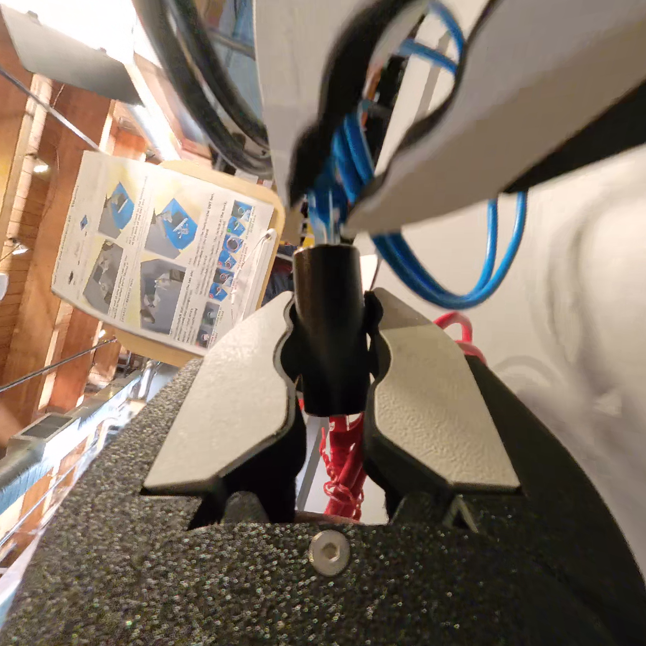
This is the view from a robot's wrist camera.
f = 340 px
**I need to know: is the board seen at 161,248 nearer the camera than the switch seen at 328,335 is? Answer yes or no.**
no

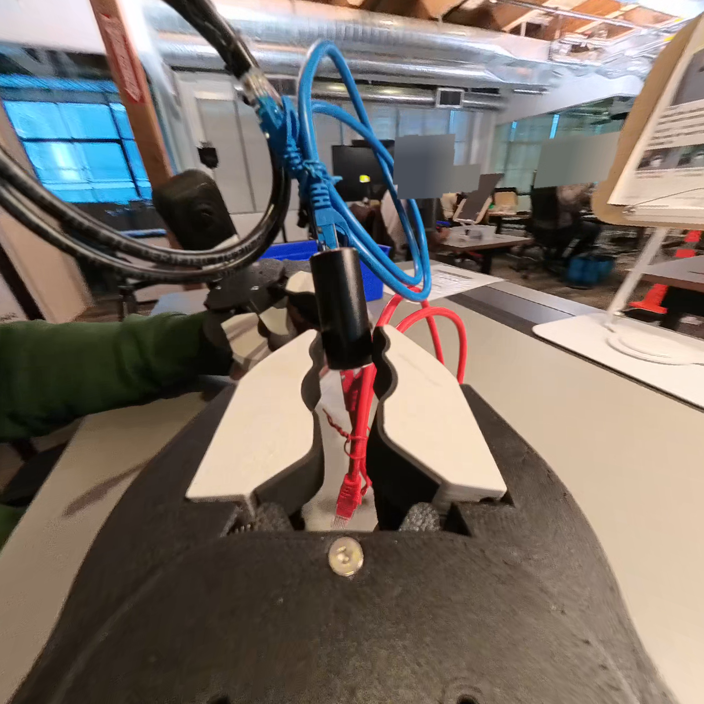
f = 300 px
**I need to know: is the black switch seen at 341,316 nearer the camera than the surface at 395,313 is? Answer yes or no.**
yes

